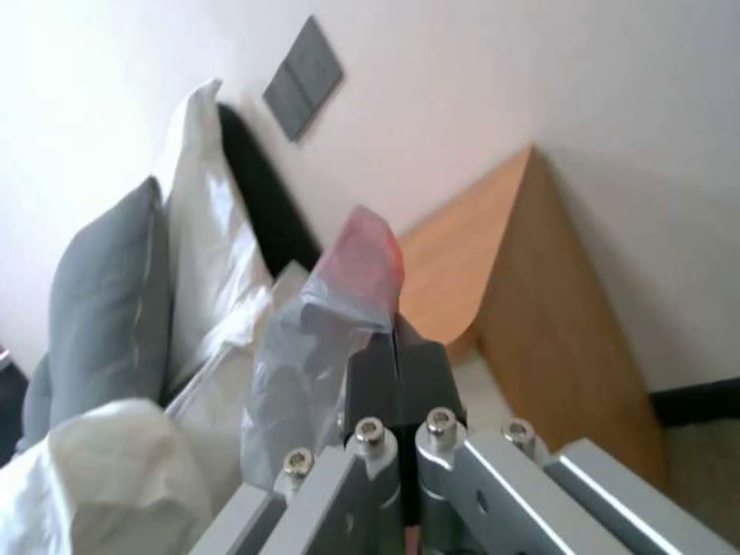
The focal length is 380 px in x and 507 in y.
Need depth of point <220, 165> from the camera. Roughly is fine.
76 cm

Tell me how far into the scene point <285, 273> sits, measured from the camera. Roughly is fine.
78 cm

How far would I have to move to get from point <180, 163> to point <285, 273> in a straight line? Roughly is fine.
25 cm

